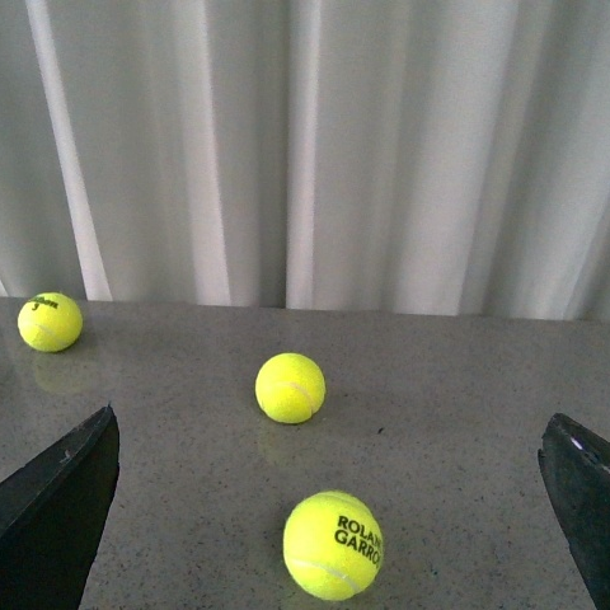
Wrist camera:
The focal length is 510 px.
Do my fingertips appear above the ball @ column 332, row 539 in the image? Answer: yes
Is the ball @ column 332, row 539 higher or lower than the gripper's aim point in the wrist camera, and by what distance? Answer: down 8.3 inches
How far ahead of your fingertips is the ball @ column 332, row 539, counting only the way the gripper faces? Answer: approximately 4.9 inches
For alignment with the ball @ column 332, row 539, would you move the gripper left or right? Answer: right
